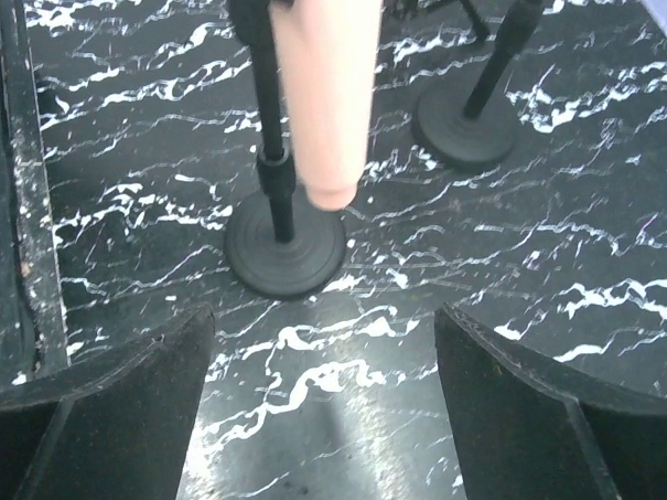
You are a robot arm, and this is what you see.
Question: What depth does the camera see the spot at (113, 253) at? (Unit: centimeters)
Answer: 38.2

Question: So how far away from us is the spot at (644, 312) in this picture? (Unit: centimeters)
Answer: 39.4

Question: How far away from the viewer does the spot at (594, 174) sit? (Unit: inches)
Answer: 17.4

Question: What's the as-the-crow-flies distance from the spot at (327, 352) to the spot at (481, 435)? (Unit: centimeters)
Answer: 26.6

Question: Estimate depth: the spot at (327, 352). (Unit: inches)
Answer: 14.3

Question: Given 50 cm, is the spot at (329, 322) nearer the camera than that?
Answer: yes

